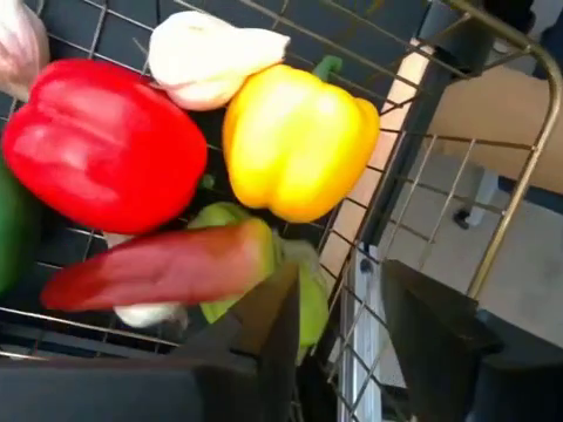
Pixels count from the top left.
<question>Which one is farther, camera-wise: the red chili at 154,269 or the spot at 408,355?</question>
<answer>the red chili at 154,269</answer>
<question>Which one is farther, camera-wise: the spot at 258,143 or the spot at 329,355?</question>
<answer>the spot at 329,355</answer>
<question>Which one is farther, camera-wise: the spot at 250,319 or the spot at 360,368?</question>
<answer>the spot at 360,368</answer>
